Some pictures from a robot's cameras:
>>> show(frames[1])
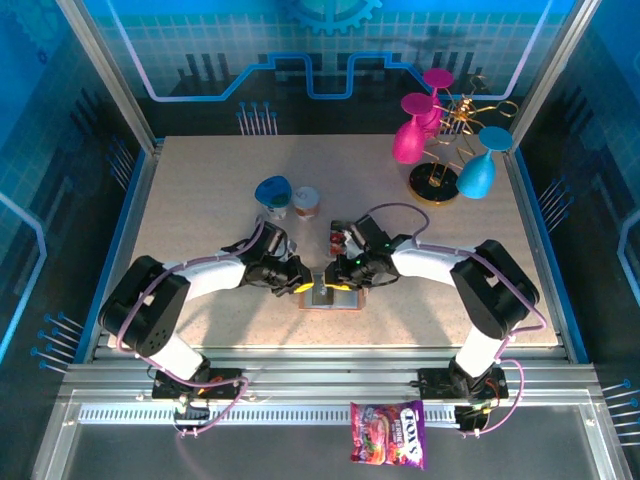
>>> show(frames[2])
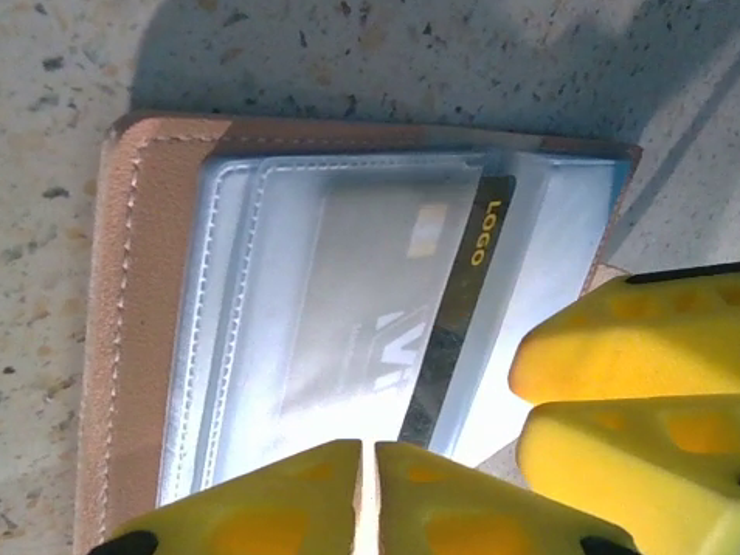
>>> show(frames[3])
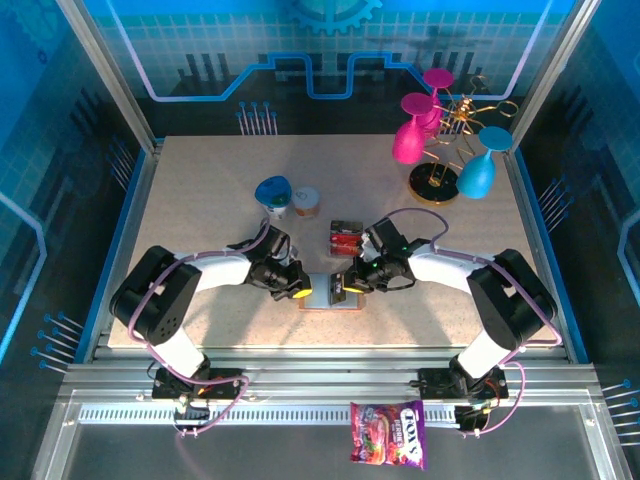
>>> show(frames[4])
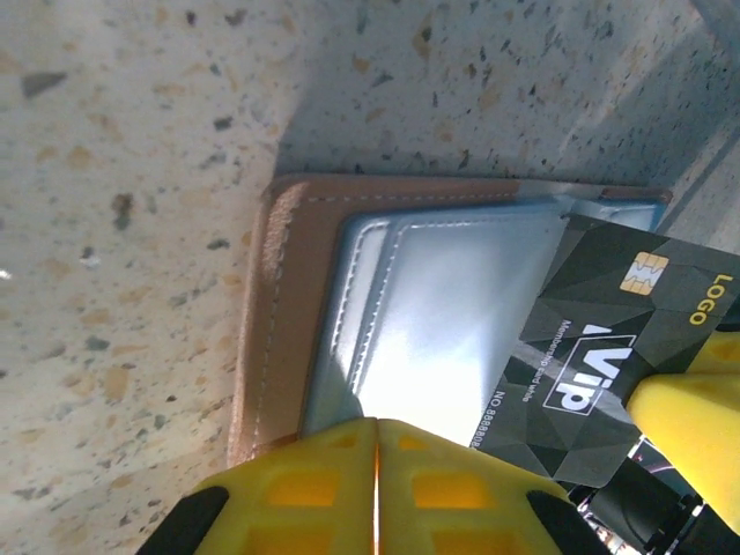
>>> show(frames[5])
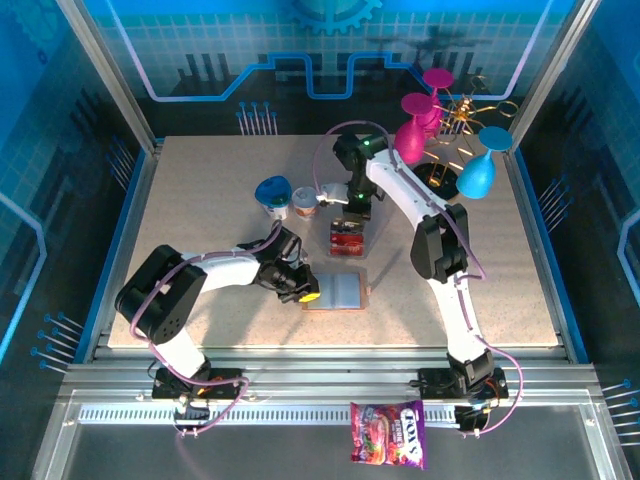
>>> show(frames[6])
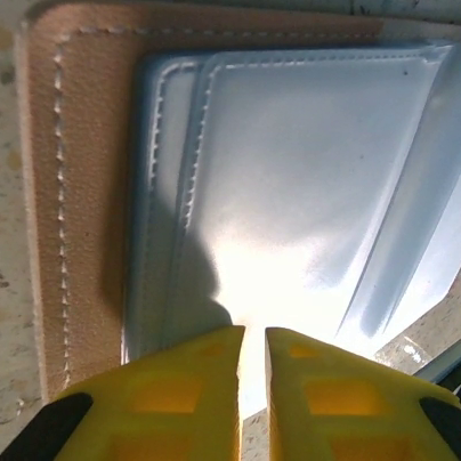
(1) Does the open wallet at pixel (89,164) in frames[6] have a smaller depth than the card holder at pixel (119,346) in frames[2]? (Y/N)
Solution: Y
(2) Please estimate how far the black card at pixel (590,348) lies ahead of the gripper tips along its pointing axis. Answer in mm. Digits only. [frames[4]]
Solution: 36
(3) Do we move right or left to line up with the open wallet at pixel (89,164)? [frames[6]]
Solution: left
